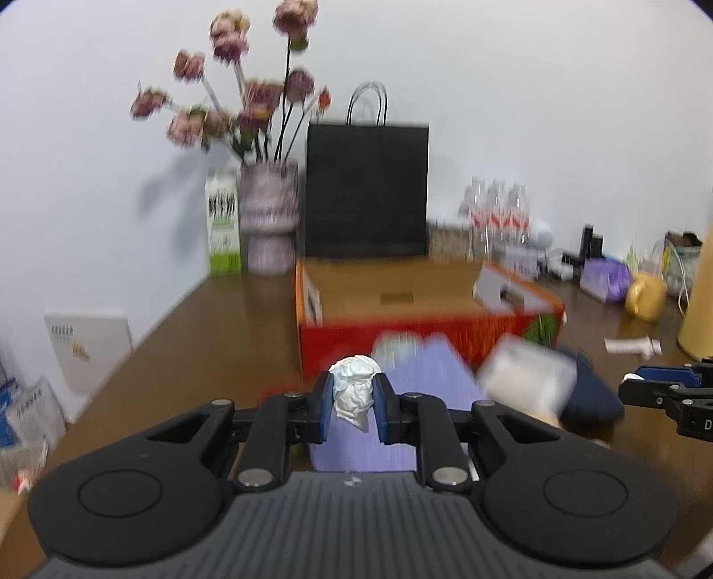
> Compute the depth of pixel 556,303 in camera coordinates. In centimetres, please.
Approx. 37.7 cm.
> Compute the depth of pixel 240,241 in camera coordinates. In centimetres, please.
Approx. 71.3 cm.
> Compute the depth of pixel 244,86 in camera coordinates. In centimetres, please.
Approx. 48.4 cm.
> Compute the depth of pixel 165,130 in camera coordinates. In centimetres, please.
Approx. 67.0 cm.
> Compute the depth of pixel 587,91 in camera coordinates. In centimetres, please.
Approx. 66.8 cm.
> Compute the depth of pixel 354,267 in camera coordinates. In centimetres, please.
Approx. 53.4 cm.
